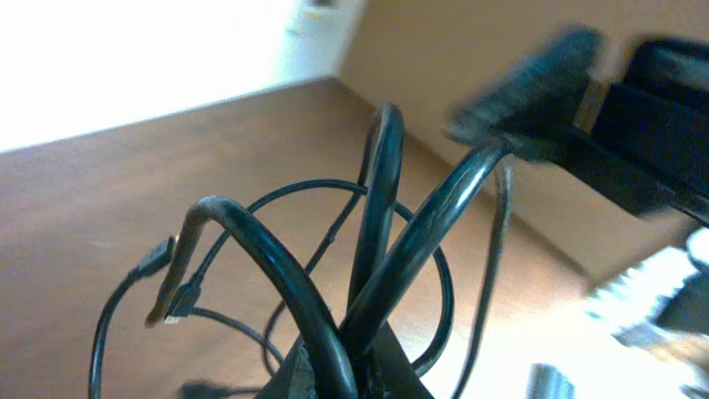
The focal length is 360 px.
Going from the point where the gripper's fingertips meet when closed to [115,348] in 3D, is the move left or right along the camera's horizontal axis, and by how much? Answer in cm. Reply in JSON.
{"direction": "left", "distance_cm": 24.3}

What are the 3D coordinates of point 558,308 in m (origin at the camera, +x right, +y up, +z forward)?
(0.386, -0.206, 0.676)

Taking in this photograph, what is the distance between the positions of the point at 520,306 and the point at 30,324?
681 millimetres

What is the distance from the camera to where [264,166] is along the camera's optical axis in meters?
0.632

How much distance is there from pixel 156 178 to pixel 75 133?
0.447 feet

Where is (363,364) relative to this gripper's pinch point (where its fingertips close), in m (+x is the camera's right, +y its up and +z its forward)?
(0.003, 0.003, -0.027)

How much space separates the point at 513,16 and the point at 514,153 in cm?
69.5

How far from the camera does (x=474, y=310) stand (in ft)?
1.932

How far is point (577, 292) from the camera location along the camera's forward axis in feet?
2.417

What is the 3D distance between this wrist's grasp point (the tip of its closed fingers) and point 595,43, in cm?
16.4

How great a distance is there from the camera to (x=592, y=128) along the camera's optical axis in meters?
0.185

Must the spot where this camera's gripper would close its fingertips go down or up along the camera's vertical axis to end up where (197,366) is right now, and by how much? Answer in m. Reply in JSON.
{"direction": "down", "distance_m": 0.143}

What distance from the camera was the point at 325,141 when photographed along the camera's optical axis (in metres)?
0.758

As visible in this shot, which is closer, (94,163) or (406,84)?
(94,163)

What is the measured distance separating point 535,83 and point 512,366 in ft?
1.681

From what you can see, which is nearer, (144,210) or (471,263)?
(144,210)

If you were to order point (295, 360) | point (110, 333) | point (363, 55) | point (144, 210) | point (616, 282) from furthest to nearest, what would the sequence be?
point (363, 55)
point (616, 282)
point (144, 210)
point (110, 333)
point (295, 360)

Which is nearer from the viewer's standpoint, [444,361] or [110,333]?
[110,333]

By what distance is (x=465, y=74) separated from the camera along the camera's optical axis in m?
0.821

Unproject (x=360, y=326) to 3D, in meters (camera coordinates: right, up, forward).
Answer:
(0.001, -0.024, 0.069)

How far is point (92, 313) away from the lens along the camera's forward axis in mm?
375

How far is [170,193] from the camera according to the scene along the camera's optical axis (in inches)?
20.41

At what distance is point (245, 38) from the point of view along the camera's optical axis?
0.654 metres

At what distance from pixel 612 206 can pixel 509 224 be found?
0.205 metres

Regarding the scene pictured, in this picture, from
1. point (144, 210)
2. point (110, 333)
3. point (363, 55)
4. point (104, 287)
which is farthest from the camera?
point (363, 55)

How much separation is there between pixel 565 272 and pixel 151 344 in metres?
0.777

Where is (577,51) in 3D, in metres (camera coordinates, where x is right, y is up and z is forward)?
(0.099, 0.066, 0.159)
